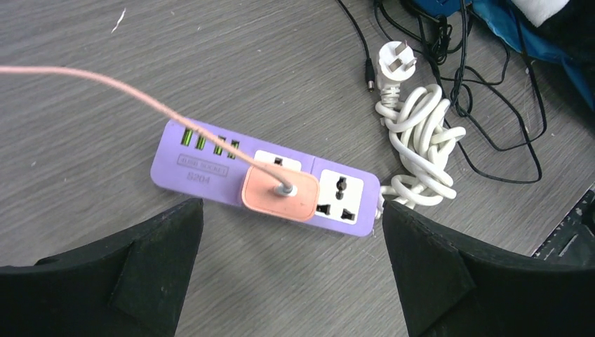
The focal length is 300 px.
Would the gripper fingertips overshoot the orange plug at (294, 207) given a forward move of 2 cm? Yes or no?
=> Yes
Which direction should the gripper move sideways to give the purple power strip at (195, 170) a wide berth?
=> Right
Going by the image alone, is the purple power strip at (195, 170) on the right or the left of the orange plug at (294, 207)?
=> Left
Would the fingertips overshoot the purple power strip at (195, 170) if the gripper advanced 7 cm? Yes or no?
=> Yes
